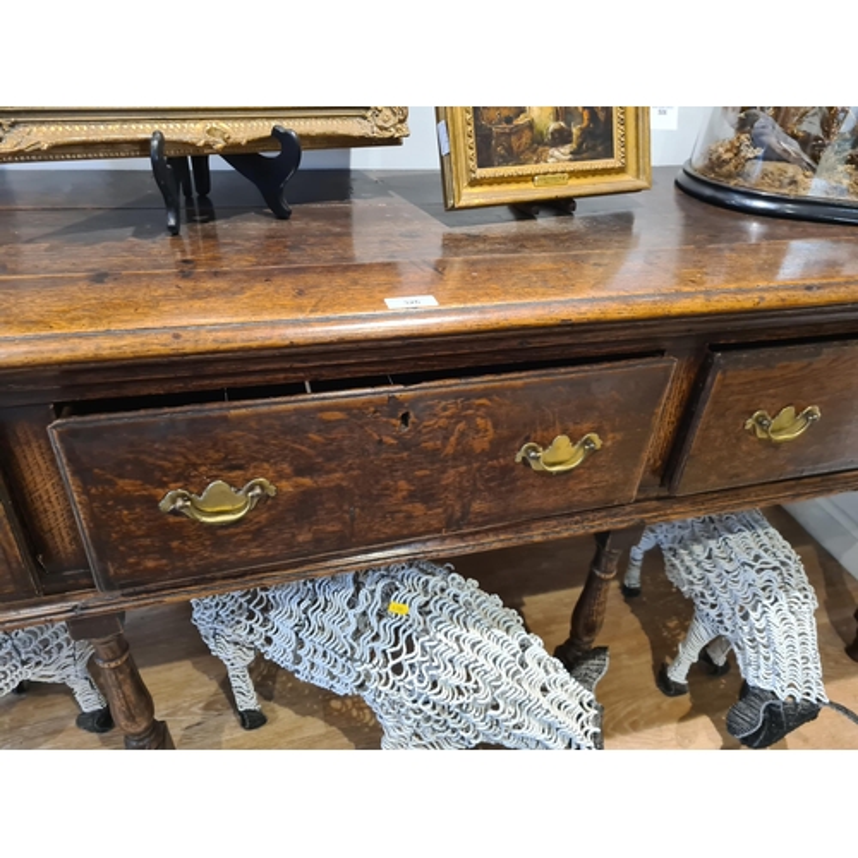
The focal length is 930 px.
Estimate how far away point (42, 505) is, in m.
0.830
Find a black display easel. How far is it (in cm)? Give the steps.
Position in the image: (242, 163)
Edges: (157, 181), (297, 167)
Span in the image = sqrt((297 - 157)**2 + (181 - 167)**2) = 141 px
Actual span ~ 15.0 cm
Distance = focal length * actual span / span in the image = 930 * 15.0 / 141 = 98.9 cm
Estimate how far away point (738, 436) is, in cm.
97.7
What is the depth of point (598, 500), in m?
0.985
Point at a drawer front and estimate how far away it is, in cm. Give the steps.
Position in the image: (350, 467)
Edges: (78, 508), (654, 421)
Span in the image = sqrt((654 - 78)**2 + (508 - 421)**2) = 583 px
Actual span ~ 54.5 cm
Distance = focal length * actual span / span in the image = 930 * 54.5 / 583 = 86.9 cm
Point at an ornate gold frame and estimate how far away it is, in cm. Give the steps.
Position in the image: (539, 174)
Edges: (441, 169), (649, 162)
Span in the image = sqrt((649 - 441)**2 + (169 - 162)**2) = 208 px
Actual span ~ 22.6 cm
Distance = focal length * actual span / span in the image = 930 * 22.6 / 208 = 101.0 cm
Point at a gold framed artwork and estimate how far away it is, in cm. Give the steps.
Position in the image: (541, 153)
Edges: (441, 157), (647, 148)
Span in the image = sqrt((647 - 441)**2 + (157 - 148)**2) = 206 px
Actual span ~ 22.4 cm
Distance = focal length * actual span / span in the image = 930 * 22.4 / 206 = 101.1 cm
